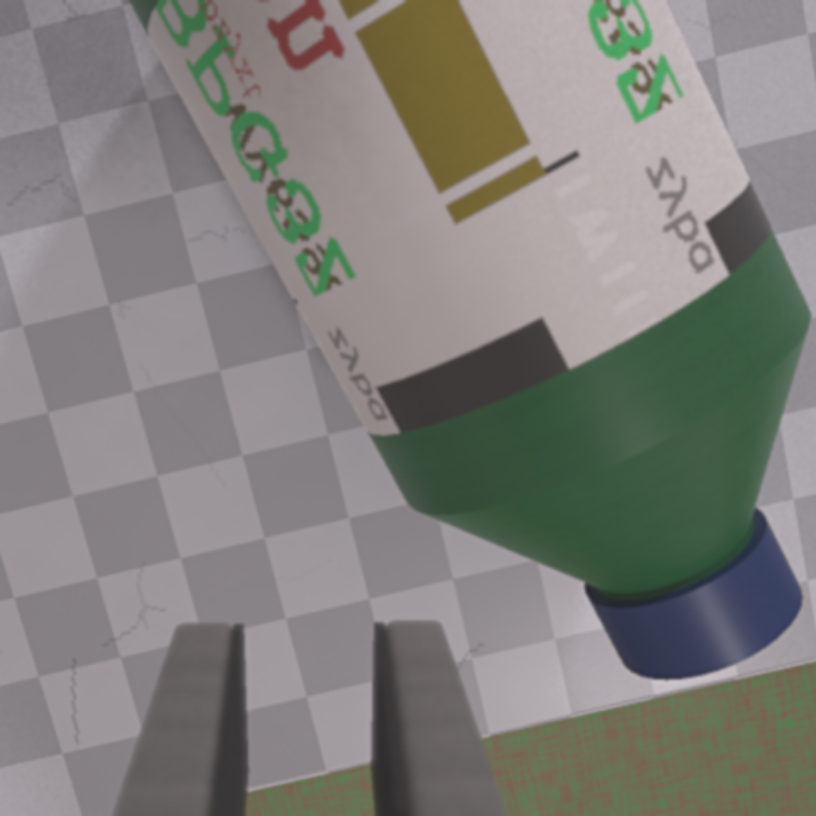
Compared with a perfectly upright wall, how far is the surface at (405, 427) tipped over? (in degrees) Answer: 35
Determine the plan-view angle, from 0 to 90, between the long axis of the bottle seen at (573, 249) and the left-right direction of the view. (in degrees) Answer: 62
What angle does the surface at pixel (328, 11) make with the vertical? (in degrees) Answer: 69
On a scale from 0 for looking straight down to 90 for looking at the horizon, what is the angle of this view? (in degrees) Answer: 10
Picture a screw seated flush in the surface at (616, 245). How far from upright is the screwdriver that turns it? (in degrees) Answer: 9
